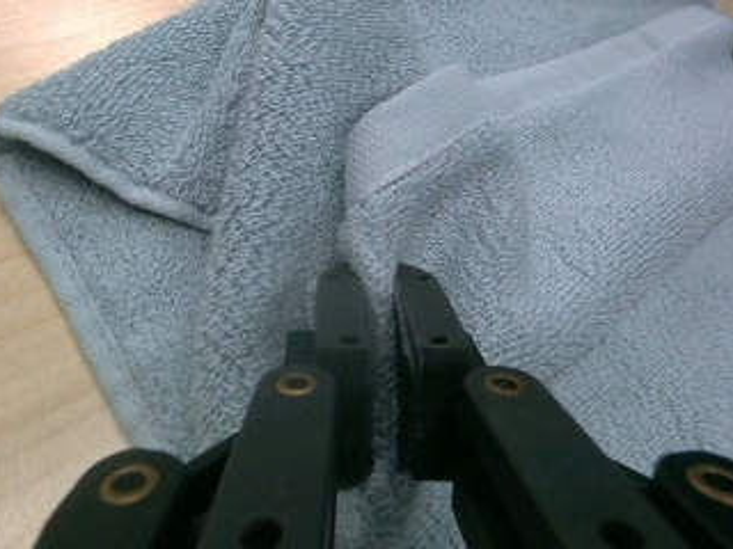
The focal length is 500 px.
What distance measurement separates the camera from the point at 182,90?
0.12m

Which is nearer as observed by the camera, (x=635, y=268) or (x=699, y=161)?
(x=635, y=268)

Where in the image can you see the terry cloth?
(573,229)

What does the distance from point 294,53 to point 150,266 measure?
6.9 centimetres

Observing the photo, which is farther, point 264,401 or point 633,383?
point 633,383

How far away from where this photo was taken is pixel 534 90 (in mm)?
202

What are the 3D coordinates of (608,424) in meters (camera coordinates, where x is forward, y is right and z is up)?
(0.125, 0.058, -0.036)

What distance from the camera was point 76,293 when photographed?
0.09 m

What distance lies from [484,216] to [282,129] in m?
0.07

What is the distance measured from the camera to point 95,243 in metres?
0.09

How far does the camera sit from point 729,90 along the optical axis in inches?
9.34

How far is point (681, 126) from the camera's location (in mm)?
214

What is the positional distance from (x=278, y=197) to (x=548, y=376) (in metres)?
0.08

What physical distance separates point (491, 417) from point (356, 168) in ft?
0.27

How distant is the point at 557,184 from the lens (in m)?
0.18

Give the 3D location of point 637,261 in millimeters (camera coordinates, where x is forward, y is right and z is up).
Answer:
(168, 87, 4)

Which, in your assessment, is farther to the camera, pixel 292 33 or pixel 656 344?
pixel 656 344

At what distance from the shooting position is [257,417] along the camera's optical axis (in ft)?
0.21
